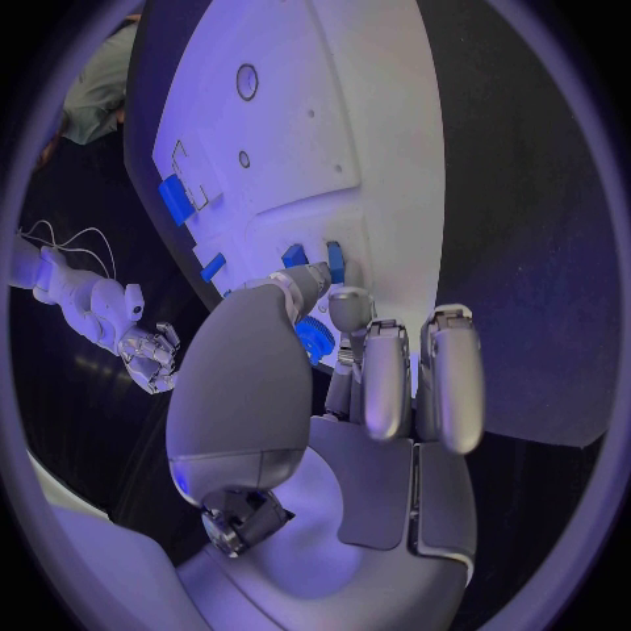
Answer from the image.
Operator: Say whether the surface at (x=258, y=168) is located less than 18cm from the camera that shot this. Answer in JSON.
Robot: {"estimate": true}
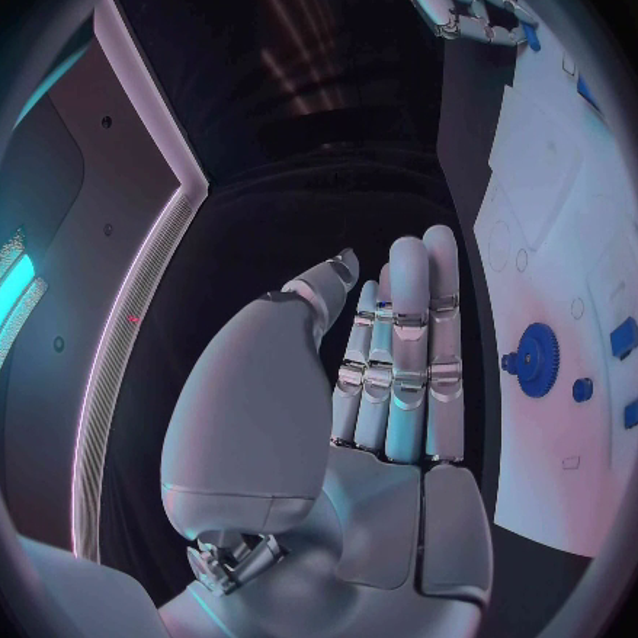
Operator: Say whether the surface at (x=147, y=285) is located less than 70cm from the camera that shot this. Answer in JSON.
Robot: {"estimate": false}
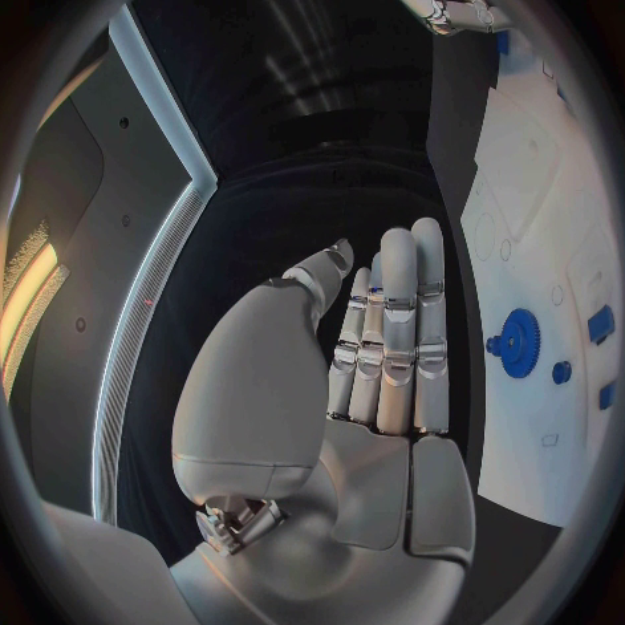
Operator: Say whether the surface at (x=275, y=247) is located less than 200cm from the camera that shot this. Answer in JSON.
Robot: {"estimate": true}
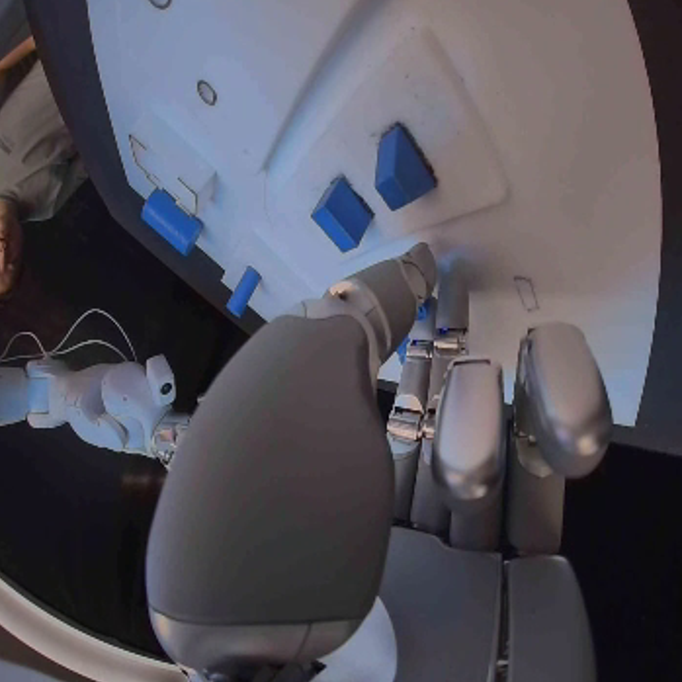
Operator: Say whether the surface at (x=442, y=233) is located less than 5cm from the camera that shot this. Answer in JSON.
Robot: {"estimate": false}
